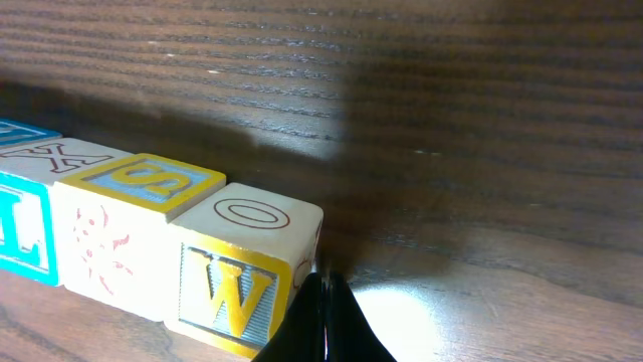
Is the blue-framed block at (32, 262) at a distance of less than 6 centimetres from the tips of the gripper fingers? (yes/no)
No
